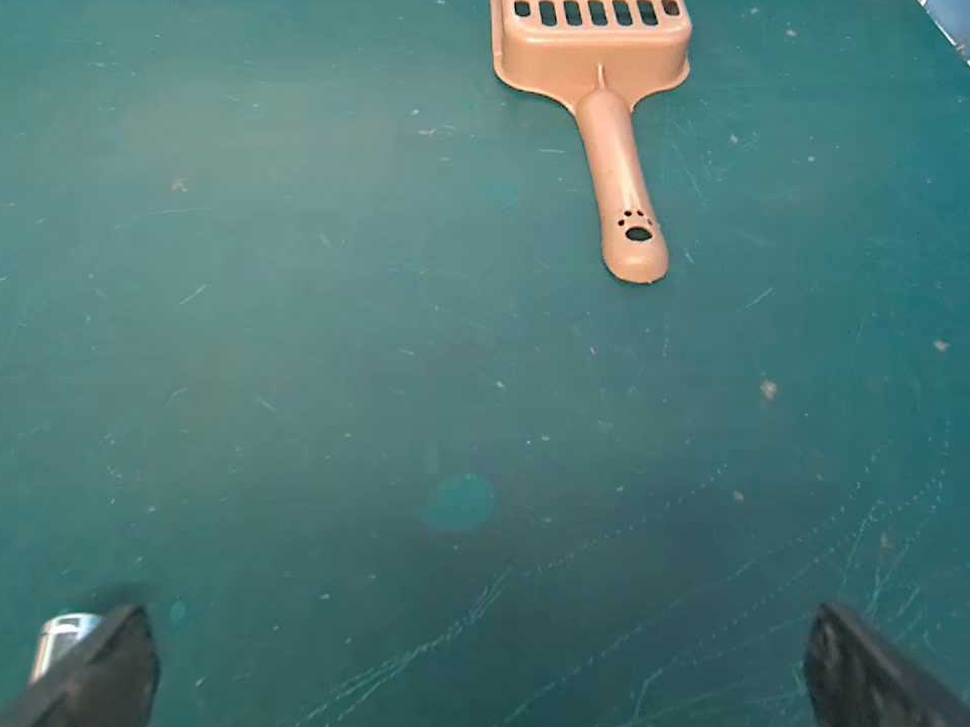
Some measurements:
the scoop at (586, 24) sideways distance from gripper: Right: 5.0 centimetres
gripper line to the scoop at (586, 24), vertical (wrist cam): Up: 5.1 centimetres
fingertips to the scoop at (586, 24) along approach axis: 24.6 centimetres
